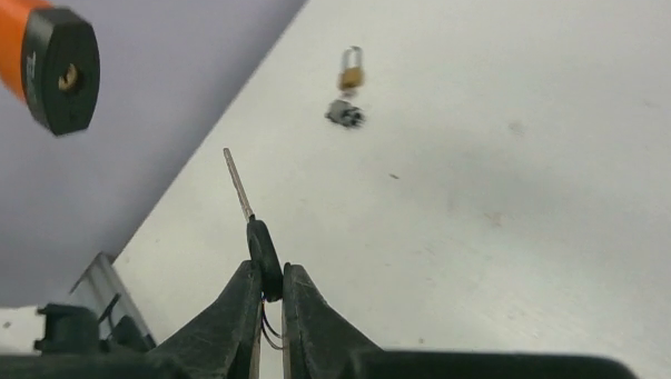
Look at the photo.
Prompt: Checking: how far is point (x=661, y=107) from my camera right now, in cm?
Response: roughly 42.4 cm

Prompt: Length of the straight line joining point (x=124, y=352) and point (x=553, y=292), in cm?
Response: roughly 50.8 cm

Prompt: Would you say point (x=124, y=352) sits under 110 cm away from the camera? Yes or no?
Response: yes

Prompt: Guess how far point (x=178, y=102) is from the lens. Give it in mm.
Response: roughly 804 mm

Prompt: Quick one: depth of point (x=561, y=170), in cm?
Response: roughly 44.1 cm

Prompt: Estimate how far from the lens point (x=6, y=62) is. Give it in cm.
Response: roughly 17.6 cm

